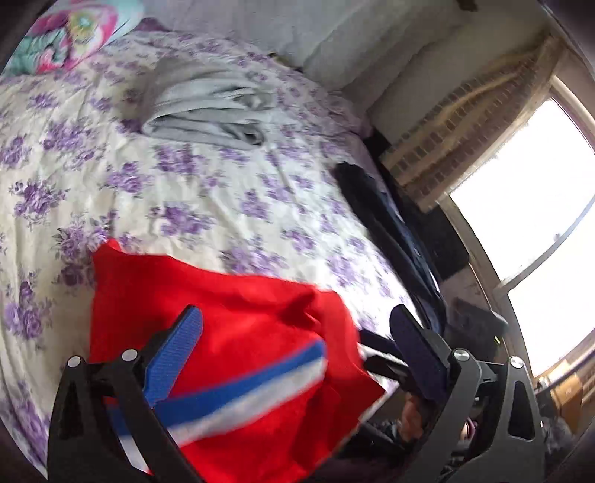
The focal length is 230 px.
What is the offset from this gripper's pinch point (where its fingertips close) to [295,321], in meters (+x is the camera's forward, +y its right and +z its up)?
(0.083, -0.001, -0.041)

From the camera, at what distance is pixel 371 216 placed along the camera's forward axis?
513 millimetres

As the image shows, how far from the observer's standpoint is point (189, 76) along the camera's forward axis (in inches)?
11.86

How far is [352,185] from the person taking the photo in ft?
1.834

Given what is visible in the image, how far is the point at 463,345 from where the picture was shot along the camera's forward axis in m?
0.185

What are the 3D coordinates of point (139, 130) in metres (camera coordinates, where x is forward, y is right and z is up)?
(0.245, -0.227, 0.164)

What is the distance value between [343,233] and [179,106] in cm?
35.9

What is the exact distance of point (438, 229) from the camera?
2.680ft

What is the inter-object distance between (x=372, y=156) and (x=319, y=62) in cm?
43.3

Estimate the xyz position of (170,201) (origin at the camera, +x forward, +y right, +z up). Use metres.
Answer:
(0.228, -0.141, 0.047)

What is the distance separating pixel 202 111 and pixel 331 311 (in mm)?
321

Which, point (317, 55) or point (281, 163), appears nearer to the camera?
point (281, 163)

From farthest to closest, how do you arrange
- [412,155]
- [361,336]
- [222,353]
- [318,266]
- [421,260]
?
[412,155], [421,260], [318,266], [361,336], [222,353]

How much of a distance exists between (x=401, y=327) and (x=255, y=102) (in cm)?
40.5

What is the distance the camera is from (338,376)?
0.204 metres

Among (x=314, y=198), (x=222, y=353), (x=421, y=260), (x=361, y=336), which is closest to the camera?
(x=222, y=353)

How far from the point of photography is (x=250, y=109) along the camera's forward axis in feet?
1.103

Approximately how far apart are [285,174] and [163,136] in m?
0.241

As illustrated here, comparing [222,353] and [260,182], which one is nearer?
[222,353]

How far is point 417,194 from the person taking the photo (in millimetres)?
799

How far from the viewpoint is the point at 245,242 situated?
0.263 meters

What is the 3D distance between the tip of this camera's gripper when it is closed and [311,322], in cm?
9.9

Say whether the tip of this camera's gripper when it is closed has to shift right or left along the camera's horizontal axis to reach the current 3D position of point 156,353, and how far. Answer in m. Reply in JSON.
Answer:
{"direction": "left", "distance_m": 0.051}

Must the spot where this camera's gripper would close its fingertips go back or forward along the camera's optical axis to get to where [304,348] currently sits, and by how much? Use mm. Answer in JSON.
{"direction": "forward", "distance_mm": 50}

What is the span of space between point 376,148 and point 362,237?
0.574 m

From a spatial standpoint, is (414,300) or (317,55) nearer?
(414,300)

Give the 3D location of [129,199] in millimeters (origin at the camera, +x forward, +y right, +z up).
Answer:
(193, -176, 47)
